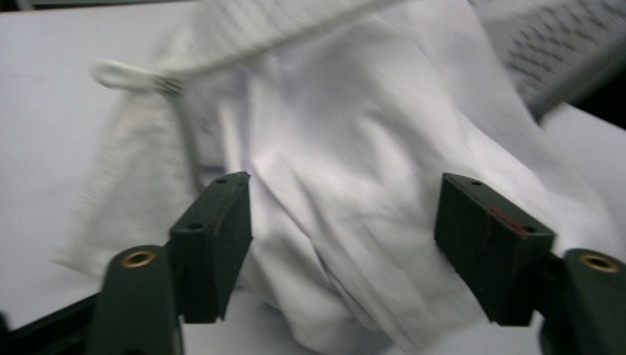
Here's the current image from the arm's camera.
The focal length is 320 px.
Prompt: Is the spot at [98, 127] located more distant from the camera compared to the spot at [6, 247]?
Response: Yes

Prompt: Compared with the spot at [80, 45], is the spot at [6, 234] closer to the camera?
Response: Yes

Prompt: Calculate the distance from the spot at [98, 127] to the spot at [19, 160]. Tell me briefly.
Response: Measured point to point, the spot at [98, 127] and the spot at [19, 160] are 1.7 in apart.

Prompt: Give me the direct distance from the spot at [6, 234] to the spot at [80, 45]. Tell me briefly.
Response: As the crow flies, the spot at [6, 234] to the spot at [80, 45] is 7.8 in.

